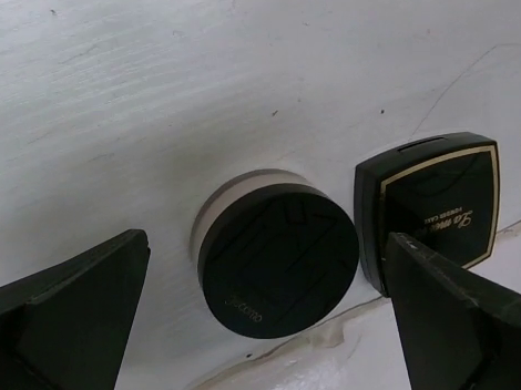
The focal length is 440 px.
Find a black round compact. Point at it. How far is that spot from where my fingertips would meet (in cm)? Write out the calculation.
Where the fingertips would meet: at (264, 241), depth ≈ 14.9 cm
Black round compact: at (274, 244), depth ≈ 15.6 cm
Ahead = object depth - fingertip depth = 15.6 - 14.9 = 0.7 cm
Right of the fingertips ≈ 0.3 cm
Down from the fingertips ≈ 0.2 cm
Total distance = √(ahead² + right² + down²) = √(0.7² + 0.3² + 0.2²) = 0.8 cm
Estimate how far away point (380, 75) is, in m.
0.18
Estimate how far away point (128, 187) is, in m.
0.16
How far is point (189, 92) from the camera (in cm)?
15.3
